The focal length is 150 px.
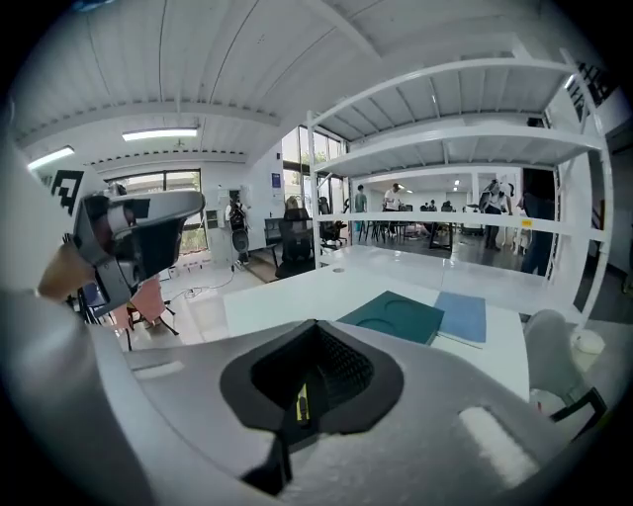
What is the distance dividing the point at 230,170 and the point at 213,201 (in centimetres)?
90.3

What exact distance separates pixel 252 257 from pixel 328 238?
2078 mm

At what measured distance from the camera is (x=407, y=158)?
914 millimetres

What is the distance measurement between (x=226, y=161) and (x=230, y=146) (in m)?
0.482

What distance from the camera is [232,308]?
1.407 feet

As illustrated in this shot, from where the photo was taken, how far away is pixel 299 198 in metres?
4.695

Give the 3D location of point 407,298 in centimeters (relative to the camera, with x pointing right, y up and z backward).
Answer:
(21.3, -11.9, -31.3)

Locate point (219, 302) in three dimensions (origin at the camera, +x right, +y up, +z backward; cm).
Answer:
(-145.0, -80.2, -191.6)

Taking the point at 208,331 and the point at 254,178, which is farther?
the point at 254,178

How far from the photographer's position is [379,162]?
3.399 ft

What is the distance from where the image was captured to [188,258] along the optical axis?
2929 mm

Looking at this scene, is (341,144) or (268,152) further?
(341,144)

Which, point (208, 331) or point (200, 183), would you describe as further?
point (200, 183)

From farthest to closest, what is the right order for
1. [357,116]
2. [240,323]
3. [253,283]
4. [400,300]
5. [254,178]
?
[254,178]
[253,283]
[357,116]
[240,323]
[400,300]

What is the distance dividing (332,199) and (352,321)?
605.1 cm

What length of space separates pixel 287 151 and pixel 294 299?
502.1 cm

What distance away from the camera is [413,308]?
0.908ft

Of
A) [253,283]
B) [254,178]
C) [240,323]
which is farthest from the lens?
[254,178]

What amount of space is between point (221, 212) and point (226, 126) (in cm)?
193.2

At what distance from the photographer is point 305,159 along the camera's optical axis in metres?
4.641

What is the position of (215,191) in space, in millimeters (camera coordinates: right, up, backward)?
(-2465, 1387, -3085)

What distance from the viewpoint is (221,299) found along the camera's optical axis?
78.25 inches

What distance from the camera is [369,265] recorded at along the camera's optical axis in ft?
3.395
